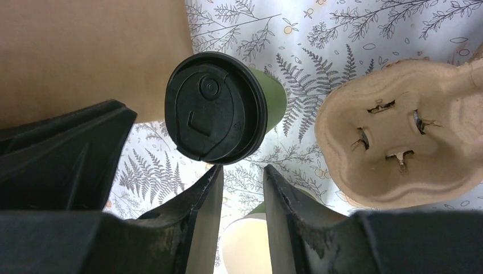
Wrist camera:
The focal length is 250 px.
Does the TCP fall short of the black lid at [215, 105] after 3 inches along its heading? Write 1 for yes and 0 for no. 0
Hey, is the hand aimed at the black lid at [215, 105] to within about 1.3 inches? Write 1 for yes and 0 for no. 1
